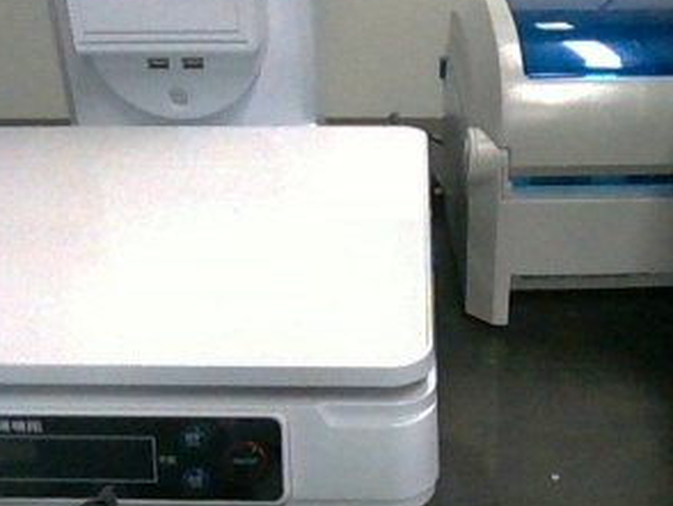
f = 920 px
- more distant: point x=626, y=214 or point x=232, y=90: point x=232, y=90
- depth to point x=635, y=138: 49.3 centimetres
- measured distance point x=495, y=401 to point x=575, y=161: 13.7 centimetres
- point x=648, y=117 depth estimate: 49.0 centimetres
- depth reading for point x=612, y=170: 50.2 centimetres
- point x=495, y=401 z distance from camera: 48.2 centimetres
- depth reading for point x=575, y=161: 49.8 centimetres
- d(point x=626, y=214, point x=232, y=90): 30.2 centimetres
